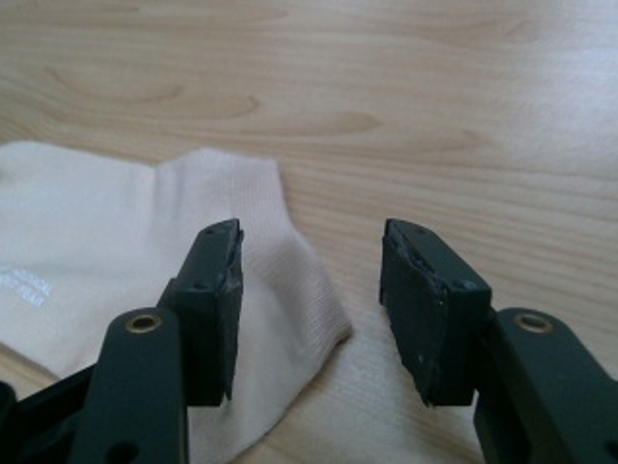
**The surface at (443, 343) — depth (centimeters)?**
Approximately 7.4 centimeters

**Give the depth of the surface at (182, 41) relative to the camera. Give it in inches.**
Approximately 8.2 inches

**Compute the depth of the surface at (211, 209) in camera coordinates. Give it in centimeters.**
Approximately 14.4 centimeters

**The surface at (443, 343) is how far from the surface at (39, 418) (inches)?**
Approximately 2.5 inches

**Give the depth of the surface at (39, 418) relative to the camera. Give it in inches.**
Approximately 2.3 inches

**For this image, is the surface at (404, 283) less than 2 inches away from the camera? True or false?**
False

